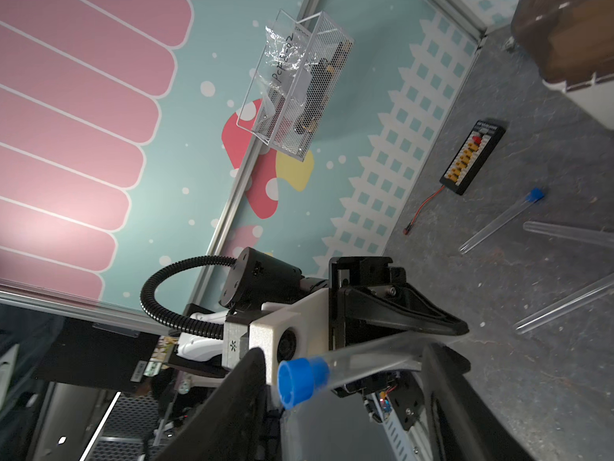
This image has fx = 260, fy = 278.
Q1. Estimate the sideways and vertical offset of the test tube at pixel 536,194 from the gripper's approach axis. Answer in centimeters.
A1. 29.9 cm to the right and 6.4 cm down

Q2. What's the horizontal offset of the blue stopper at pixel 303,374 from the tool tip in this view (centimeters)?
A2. 1.7 cm to the left

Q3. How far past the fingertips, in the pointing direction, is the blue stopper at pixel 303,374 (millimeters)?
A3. 10 mm

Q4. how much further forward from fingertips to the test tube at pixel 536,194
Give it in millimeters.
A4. 319 mm

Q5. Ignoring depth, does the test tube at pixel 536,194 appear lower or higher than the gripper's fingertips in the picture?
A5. higher

